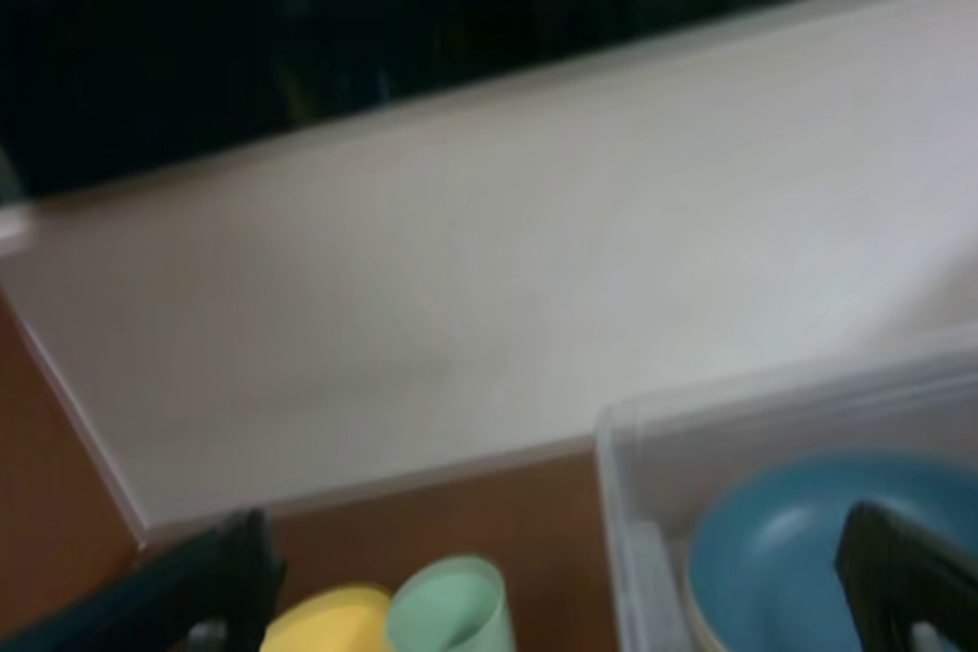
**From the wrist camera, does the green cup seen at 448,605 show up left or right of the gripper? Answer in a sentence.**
With respect to the fingers, the green cup seen at 448,605 is located on the left.

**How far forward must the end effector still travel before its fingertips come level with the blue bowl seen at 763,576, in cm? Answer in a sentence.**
The along-axis distance from the fingertips to the blue bowl seen at 763,576 works out to 20.4 cm.

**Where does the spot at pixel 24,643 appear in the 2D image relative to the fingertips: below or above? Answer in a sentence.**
In the 2D image, the spot at pixel 24,643 is below the fingertips.

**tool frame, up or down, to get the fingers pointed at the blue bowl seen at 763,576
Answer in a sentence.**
In the gripper's own frame, pointing straight at the blue bowl seen at 763,576 requires the gripper to move down.

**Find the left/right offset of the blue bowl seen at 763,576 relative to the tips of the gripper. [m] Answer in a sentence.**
The lateral offset of the blue bowl seen at 763,576 from the gripper fingertips is 0.131 m right.

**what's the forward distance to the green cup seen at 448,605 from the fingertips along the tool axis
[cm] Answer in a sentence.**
Moving straight along its axis, the tool tip reaches the level of the green cup seen at 448,605 after 20.2 cm.

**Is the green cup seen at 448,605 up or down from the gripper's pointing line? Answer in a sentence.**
In the gripper's frame, the vertical direction toward the green cup seen at 448,605 is down.

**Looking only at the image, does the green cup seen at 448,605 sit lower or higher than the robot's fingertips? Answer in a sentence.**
In the image, the green cup seen at 448,605 appears lower than the robot's fingertips.

